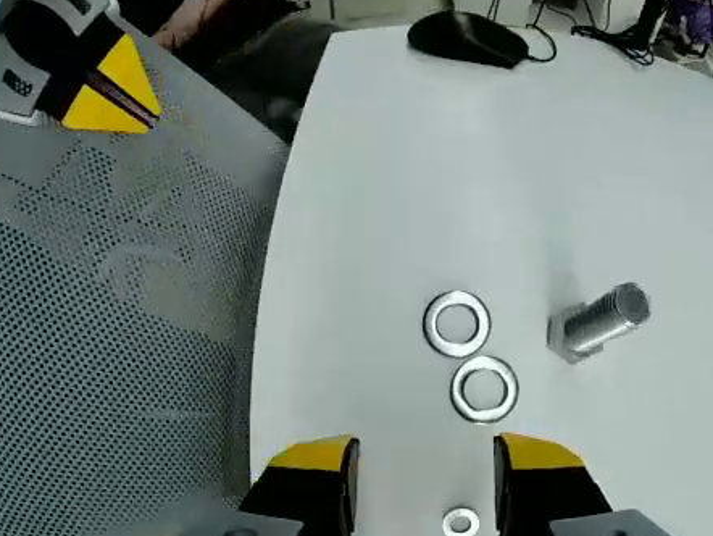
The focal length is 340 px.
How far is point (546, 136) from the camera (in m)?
0.221
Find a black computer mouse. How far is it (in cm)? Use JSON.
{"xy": [466, 37], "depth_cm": 23.4}
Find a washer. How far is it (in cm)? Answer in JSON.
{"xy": [452, 297], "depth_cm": 18.6}
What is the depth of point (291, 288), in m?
0.197
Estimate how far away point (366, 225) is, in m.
0.206
